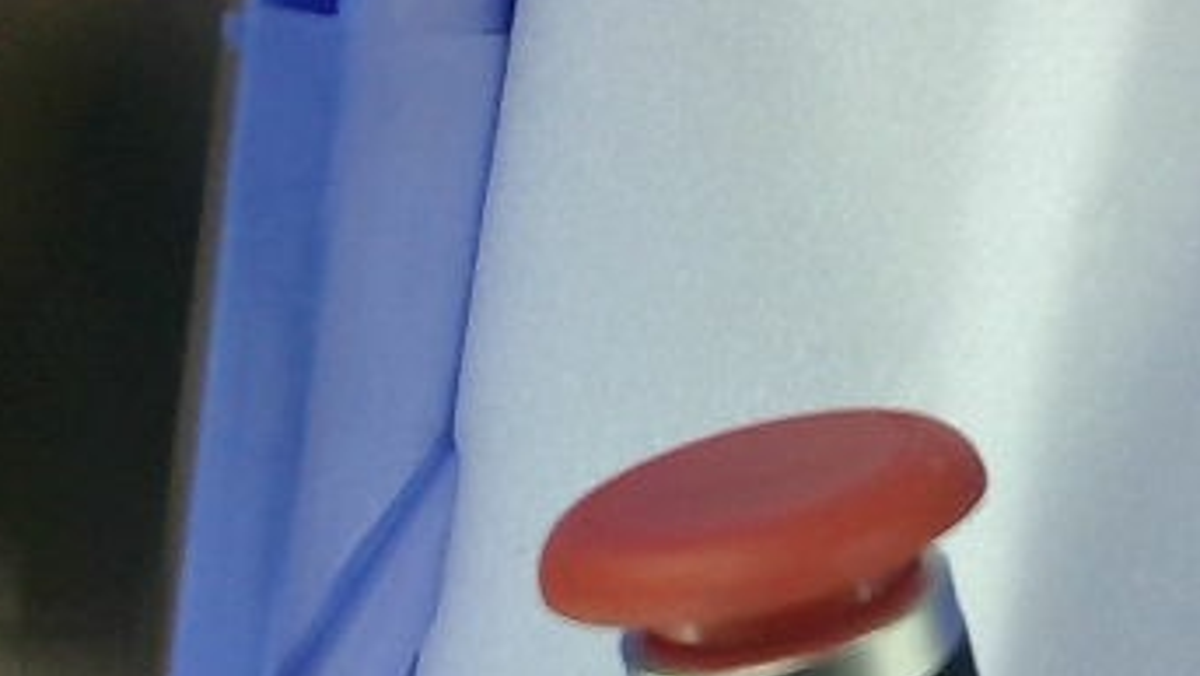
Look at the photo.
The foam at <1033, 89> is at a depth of 0.291 m.
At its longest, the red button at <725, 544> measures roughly 0.039 m.
